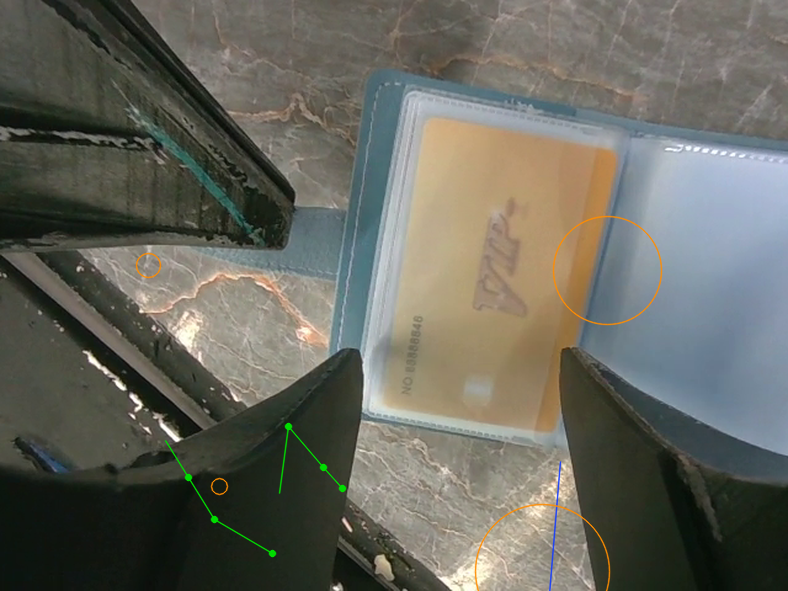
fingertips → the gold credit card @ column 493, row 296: 2 cm.
